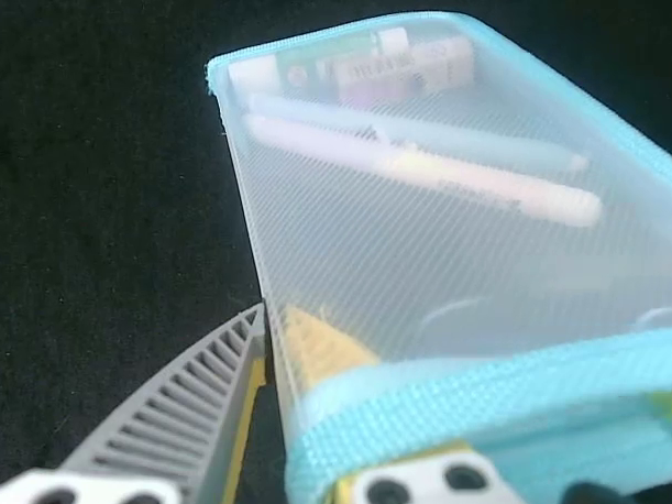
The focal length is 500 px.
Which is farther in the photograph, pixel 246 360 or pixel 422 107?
pixel 422 107

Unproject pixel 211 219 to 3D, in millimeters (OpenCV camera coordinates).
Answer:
(-57, -15, 228)

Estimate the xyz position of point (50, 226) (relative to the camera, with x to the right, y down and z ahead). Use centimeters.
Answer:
(-13.1, -1.2, 22.8)

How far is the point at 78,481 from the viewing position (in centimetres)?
6.9

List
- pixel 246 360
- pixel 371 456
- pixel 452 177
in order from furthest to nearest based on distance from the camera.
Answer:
1. pixel 452 177
2. pixel 246 360
3. pixel 371 456

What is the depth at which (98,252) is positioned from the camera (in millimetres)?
229

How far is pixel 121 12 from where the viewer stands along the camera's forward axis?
0.747ft

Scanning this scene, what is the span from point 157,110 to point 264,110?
0.051 m

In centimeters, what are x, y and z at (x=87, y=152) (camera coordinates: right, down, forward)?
(-11.3, -4.5, 22.5)

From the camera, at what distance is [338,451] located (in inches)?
3.05

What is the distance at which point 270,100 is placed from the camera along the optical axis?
0.214 m

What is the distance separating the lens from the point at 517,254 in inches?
6.32

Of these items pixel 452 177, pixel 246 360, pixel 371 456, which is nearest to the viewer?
pixel 371 456

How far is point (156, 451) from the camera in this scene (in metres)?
0.081

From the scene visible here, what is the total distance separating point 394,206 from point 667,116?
0.155m

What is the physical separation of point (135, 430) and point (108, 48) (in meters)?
0.201

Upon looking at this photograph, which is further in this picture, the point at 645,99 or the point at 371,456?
the point at 645,99

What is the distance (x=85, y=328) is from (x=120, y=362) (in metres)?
0.023

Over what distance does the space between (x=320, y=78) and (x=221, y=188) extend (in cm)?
6.6

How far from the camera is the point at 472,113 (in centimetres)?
20.8

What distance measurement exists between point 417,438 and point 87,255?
19.8 centimetres

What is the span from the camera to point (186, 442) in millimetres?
87
